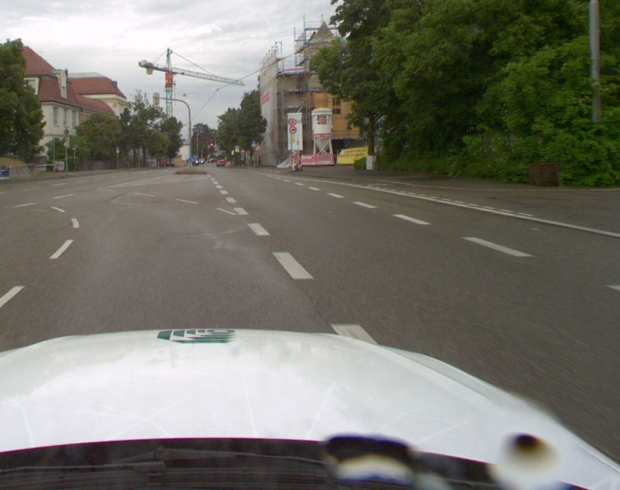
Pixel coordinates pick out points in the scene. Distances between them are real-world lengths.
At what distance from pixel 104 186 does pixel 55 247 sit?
46.0ft

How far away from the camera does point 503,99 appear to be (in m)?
22.5

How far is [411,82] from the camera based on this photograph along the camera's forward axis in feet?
75.5

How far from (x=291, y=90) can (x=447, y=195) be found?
44847mm

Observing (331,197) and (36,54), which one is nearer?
(331,197)

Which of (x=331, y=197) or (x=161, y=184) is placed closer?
(x=331, y=197)

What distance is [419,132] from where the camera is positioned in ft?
97.9

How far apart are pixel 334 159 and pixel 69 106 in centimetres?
3682

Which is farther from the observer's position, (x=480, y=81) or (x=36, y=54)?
(x=36, y=54)

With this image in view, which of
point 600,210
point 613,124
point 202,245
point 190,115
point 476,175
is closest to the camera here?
point 202,245

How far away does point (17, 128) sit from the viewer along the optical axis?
122ft

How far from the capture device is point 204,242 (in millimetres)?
7922

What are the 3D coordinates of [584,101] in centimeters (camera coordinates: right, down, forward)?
(1018, -559, 2068)

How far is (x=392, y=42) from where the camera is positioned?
77.7 ft

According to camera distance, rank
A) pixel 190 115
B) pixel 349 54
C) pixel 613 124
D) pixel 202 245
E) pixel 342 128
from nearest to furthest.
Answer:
pixel 202 245
pixel 613 124
pixel 349 54
pixel 190 115
pixel 342 128

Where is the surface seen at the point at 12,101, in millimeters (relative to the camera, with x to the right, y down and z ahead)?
(-24903, -11450, 34464)

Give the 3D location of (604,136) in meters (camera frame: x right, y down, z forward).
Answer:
(9.89, -3.94, 19.20)

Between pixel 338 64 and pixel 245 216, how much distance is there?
27773 millimetres

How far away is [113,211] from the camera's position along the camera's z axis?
11564mm

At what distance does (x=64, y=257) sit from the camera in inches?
253

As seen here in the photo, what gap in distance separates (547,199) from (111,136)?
58105mm

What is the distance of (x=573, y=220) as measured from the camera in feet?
38.0

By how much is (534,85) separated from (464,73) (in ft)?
16.4
